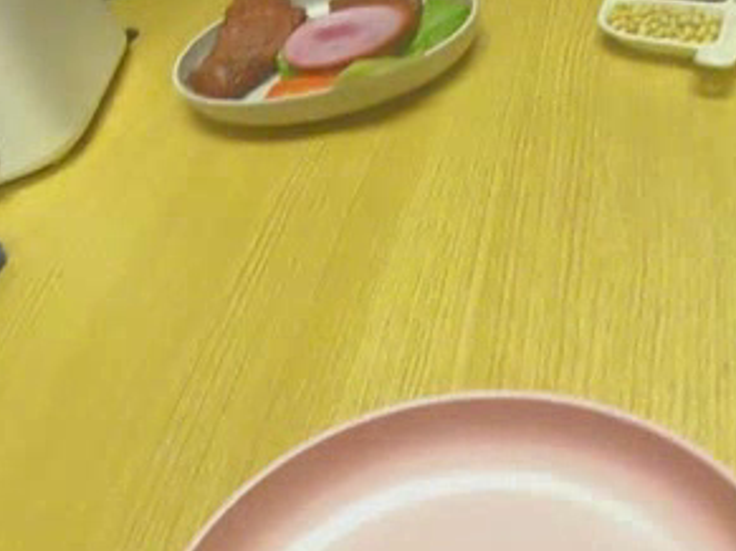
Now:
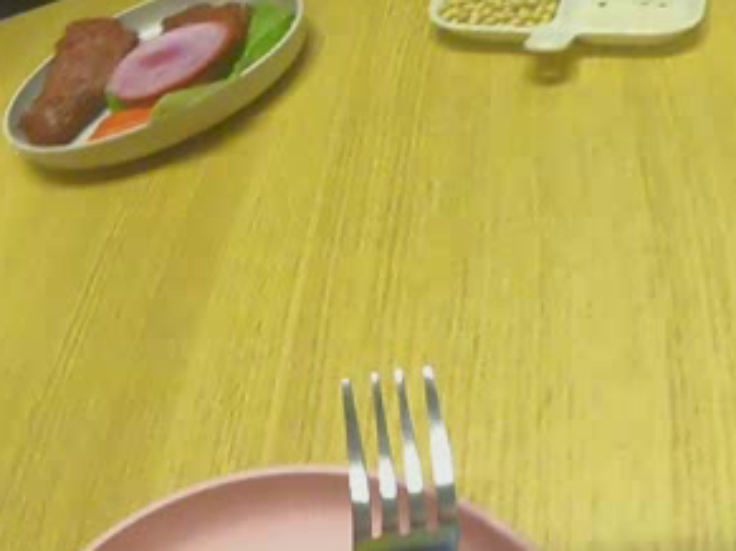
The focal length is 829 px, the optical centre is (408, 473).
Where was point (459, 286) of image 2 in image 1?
[641, 265]
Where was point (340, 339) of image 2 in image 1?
[524, 302]
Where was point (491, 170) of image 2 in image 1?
[667, 167]
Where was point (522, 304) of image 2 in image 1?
[701, 286]
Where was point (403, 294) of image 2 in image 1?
[588, 267]
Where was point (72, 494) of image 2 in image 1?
[244, 422]
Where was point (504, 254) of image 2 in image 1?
[682, 241]
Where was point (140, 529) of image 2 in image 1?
[341, 448]
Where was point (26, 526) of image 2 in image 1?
[191, 450]
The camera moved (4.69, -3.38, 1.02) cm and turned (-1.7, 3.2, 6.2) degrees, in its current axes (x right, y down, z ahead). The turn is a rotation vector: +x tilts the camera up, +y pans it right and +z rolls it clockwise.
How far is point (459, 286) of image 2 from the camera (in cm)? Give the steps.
Match in image 1: (641, 265)
Lens distortion: too large to triangulate
Depth by eye ≈ 31.6 cm
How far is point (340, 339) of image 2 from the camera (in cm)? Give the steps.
Match in image 1: (524, 302)
Lens distortion: too large to triangulate
Depth by eye ≈ 31.5 cm
